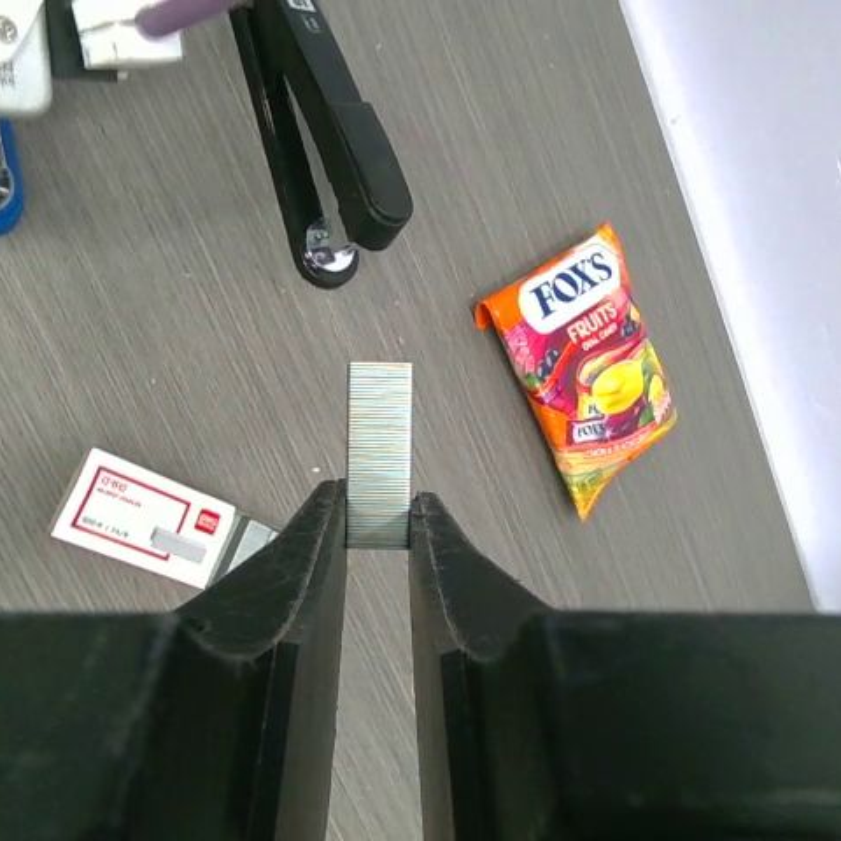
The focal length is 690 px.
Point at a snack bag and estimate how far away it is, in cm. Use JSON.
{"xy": [568, 323], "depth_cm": 43.1}
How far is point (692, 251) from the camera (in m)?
0.568
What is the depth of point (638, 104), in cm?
54.4
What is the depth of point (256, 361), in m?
0.337
